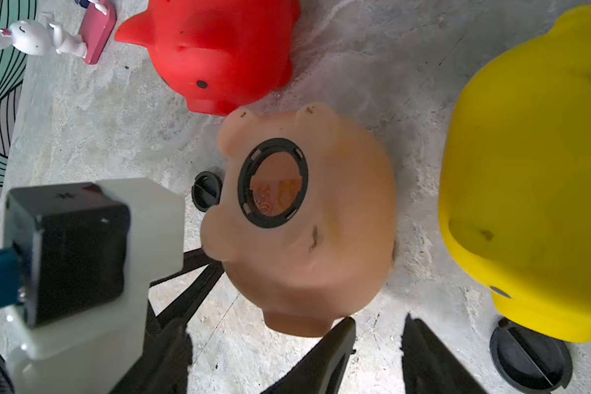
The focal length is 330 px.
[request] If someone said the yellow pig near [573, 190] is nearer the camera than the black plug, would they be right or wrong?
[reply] right
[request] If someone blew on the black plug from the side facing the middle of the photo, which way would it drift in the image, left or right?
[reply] right
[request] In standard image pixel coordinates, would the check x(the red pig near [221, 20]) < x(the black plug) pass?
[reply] yes
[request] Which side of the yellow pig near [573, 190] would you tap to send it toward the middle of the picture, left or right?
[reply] right
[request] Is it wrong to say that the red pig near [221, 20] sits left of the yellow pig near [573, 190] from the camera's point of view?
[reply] no
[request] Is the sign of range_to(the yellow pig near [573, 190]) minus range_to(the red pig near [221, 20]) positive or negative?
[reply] negative
